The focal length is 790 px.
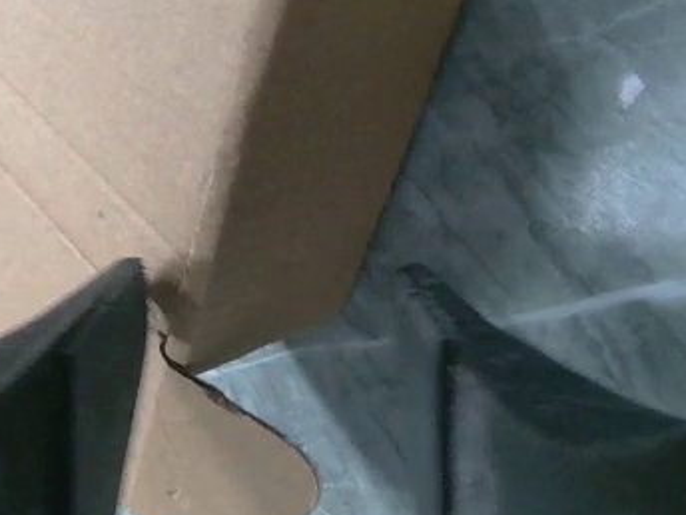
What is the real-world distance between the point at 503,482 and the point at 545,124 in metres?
0.085

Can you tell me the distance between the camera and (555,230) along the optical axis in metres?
0.147

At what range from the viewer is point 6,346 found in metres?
0.099

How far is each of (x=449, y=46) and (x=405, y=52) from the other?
0.017 meters

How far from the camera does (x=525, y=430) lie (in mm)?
72

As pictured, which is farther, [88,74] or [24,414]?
[88,74]

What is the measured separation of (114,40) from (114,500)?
8.1 cm

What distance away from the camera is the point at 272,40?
0.396ft

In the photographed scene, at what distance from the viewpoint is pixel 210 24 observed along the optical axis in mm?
125

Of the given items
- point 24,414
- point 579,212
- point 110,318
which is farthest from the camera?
point 579,212

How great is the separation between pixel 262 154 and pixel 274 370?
97 millimetres

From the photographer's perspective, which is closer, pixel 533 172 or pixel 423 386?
pixel 423 386

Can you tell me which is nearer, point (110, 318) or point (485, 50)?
point (110, 318)

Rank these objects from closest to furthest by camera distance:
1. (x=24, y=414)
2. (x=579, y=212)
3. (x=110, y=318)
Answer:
1. (x=24, y=414)
2. (x=110, y=318)
3. (x=579, y=212)

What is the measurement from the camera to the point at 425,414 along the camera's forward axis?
12.1cm

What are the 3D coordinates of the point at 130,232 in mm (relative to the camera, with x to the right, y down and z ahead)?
(-42, -5, 152)

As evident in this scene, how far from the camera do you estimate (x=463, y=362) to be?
0.315 ft

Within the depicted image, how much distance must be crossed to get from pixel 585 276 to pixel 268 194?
5.9 centimetres

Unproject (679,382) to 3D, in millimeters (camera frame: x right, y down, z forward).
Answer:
(55, 20, 133)

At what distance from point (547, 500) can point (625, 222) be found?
8.2 centimetres

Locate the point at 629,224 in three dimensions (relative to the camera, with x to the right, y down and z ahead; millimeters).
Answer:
(49, -6, 136)

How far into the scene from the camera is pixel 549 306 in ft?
0.493

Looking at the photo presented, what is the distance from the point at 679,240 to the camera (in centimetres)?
13.0
